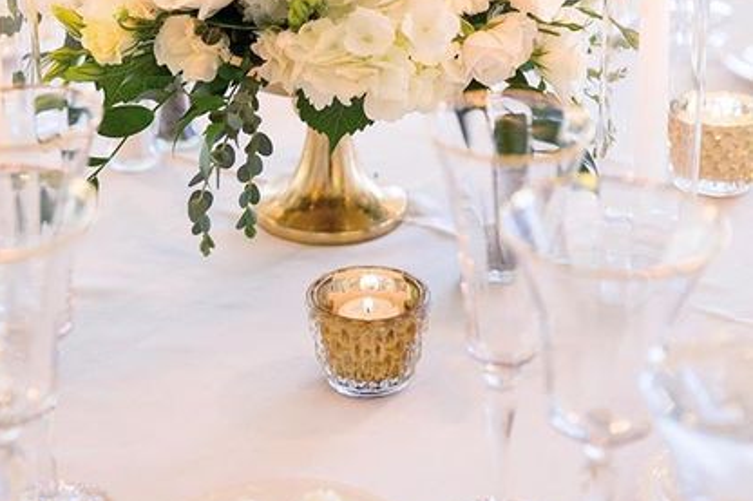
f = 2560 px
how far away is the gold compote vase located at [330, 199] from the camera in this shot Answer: Roughly 172 centimeters
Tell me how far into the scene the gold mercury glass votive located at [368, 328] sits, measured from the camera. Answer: Roughly 149 centimeters
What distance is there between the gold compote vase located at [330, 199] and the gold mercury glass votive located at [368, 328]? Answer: Roughly 24 centimeters
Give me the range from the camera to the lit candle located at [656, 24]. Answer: Roughly 159 centimeters
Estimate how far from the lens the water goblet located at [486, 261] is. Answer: Roughly 132 centimeters
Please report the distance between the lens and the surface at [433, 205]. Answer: Roughly 175 centimeters
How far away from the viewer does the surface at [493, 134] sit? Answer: Roughly 134 centimeters
